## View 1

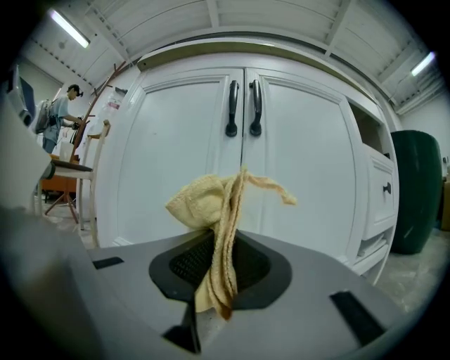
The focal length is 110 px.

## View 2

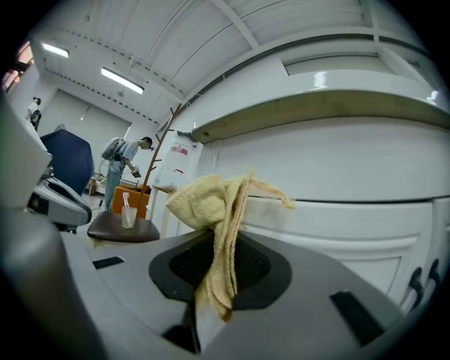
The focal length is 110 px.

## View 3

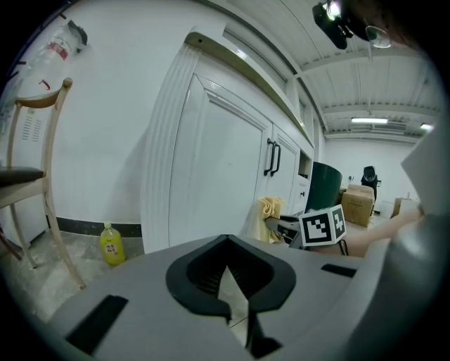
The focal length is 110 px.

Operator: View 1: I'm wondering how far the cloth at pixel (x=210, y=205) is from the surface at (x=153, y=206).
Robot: 12.4 cm
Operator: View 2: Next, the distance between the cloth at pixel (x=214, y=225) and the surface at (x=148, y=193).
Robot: 213.1 cm
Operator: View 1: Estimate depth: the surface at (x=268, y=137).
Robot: 15.4 cm
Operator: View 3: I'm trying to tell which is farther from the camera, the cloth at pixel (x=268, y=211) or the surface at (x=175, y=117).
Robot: the cloth at pixel (x=268, y=211)
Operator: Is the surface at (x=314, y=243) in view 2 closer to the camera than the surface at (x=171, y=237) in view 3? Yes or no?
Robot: yes
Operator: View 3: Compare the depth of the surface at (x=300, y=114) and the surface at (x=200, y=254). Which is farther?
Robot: the surface at (x=300, y=114)
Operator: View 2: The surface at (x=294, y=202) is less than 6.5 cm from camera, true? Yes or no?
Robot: no
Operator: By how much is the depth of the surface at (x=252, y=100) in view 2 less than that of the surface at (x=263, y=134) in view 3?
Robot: 20.4 cm
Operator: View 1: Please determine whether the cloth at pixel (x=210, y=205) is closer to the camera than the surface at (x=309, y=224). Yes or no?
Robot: yes
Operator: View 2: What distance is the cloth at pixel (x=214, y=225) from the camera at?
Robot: 9.8 cm
